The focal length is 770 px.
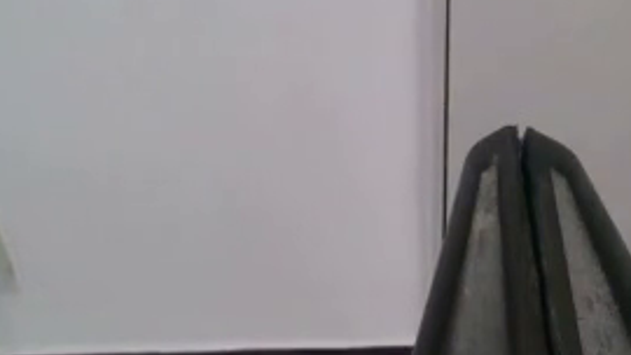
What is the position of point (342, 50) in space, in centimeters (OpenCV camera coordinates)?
(2.8, -11.5, 70.4)

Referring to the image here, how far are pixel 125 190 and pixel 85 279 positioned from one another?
132 millimetres

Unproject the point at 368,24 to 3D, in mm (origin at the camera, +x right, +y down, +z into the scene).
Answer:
(49, -135, 687)

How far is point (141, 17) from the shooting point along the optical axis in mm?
706

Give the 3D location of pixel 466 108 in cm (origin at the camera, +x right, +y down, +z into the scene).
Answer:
(9.3, -4.2, 46.4)

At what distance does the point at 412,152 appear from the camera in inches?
29.77

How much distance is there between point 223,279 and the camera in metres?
0.868

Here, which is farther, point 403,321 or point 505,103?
point 403,321

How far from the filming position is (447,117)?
469mm

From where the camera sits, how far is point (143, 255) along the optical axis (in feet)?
2.811

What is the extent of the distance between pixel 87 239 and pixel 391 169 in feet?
1.065

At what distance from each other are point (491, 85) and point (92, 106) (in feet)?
1.418

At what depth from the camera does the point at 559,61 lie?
1.456 ft

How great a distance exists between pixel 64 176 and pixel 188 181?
0.117 m

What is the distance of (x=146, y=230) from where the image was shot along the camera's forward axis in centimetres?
83.8

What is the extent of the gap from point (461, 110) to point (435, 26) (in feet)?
0.191

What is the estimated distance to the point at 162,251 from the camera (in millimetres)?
853

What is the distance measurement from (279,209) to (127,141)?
0.158 meters

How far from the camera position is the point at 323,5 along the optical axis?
681 millimetres
